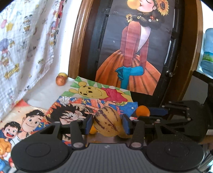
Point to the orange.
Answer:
[143,111]

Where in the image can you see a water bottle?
(208,53)

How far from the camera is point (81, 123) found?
0.349 ft

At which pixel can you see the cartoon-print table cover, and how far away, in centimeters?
[74,106], 39.7 centimeters

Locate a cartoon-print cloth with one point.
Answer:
(26, 46)

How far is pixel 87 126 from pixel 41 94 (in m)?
0.420

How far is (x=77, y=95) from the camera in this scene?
1.556 ft

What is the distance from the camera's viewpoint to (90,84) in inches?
24.21

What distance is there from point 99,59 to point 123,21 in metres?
0.384

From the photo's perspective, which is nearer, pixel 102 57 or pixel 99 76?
pixel 102 57

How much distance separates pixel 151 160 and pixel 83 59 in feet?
2.369

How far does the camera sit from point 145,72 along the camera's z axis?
32.71 inches

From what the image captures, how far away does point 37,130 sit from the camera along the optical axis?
0.232m

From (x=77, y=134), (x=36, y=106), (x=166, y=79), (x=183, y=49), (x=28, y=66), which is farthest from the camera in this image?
(x=166, y=79)

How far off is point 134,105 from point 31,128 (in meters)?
0.421

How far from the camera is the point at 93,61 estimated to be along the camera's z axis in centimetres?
80.3

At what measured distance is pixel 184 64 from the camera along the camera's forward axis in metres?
0.642

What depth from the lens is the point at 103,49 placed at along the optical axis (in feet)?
2.488

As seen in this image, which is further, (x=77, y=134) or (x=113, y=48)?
(x=113, y=48)

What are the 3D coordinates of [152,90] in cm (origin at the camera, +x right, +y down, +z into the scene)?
(44.1, -1.9, 90.4)

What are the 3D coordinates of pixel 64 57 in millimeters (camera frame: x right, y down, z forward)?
(-285, -231, 579)
